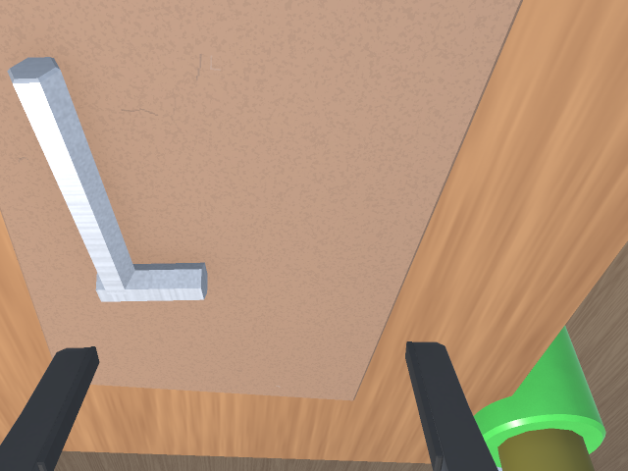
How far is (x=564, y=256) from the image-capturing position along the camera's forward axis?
0.952 ft

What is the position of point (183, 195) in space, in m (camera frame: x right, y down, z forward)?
(-0.030, -0.009, 0.129)

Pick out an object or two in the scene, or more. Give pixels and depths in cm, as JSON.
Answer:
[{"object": "hex key", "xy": [90, 194], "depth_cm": 11.8}, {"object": "box", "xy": [231, 170], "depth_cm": 12.4}]

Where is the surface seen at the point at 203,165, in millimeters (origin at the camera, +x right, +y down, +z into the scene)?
(-24, -15, 122)

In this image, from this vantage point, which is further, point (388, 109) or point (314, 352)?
point (314, 352)

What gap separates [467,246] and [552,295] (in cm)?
6.8

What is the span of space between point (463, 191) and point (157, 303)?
0.502ft

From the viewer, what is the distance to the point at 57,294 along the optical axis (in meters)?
0.154

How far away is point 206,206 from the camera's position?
13.1 centimetres

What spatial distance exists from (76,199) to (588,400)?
15.24 inches

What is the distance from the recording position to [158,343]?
17.3cm

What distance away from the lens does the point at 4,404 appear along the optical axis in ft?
1.300

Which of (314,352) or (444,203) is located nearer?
(314,352)

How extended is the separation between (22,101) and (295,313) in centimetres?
9.1

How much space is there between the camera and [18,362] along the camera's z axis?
35.6 centimetres

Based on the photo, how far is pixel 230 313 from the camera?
162 mm

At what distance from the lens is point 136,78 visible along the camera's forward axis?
0.107m
